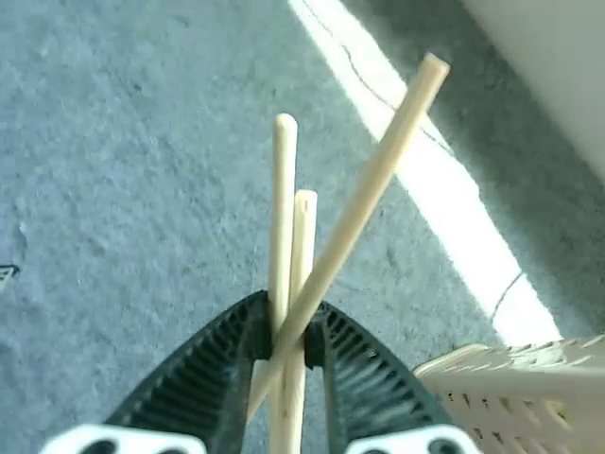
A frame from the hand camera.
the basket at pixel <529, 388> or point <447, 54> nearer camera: The basket at pixel <529, 388>.
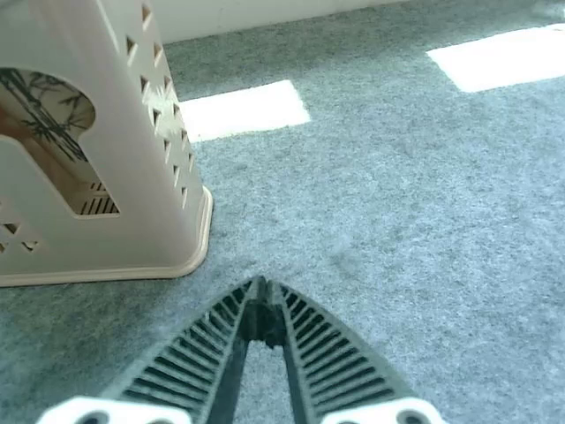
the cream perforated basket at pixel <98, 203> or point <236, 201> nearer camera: The cream perforated basket at pixel <98, 203>.
